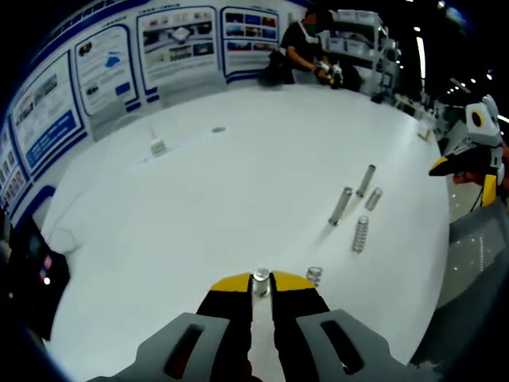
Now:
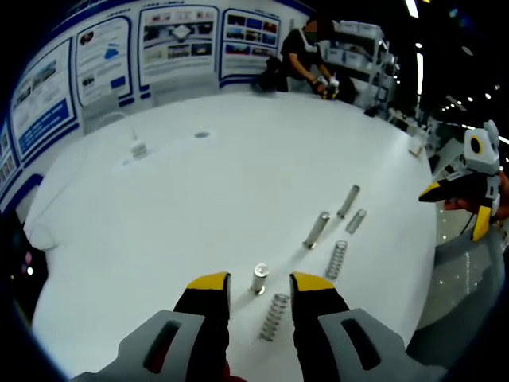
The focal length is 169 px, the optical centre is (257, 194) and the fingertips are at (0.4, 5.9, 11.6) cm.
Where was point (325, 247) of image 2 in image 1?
[349, 223]
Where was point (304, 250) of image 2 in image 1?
[330, 227]
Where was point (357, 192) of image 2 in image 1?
[373, 172]
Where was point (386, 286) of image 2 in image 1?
[406, 259]
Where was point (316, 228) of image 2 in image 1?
[341, 205]
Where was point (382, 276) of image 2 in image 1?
[401, 250]
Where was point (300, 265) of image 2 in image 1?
[326, 241]
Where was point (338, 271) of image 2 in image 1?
[363, 244]
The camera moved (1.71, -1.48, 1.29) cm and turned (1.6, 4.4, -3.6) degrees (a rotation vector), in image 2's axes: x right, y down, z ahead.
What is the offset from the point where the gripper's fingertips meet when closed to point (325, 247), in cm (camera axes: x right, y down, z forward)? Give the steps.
Same point in image 1: (349, 223)
Lens distortion: large, but it has little effect on this depth
Without the rotation = (349, 223) rotated by (-1.6, -4.4, 3.6) degrees = (331, 232)
Disparity in y = 232 - 247 = -15 px
Pixels from centre = 232 - 194 = 38 px
Depth = (focal length * move down - pixels from centre * move ahead) / disparity = (169 * (-1.48) - 38 * 1.29) / (-15) = (-250.12 - 49.02) / (-15) = -299.14 / (-15) = 19.9 cm
Right of the camera: about 8.9 cm
Down from the camera: about 6.8 cm
From the fingertips = (right, down, depth) - fingertips = (8.9, 6.8, 19.9) - (0.4, 5.9, 11.6) = (8.5, 0.9, 8.3) cm
Would the fingertips close on that exact spot? no
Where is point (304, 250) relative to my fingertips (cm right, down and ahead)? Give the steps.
Same point in image 1: (330, 227)
Lens distortion: small
Without the rotation = (330, 227) rotated by (-1.6, -4.4, 3.6) degrees = (313, 235)
Disparity in y = 235 - 250 = -15 px
Pixels from centre = 235 - 194 = 41 px
Depth = (focal length * move down - pixels from centre * move ahead) / disparity = (169 * (-1.48) - 41 * 1.29) / (-15) = (-250.12 - 52.89) / (-15) = -303.01 / (-15) = 20.2 cm
Right of the camera: about 6.0 cm
Down from the camera: about 7.1 cm
From the fingertips = (right, down, depth) - fingertips = (6.0, 7.1, 20.2) - (0.4, 5.9, 11.6) = (5.6, 1.2, 8.6) cm
Would the fingertips close on that exact spot? no
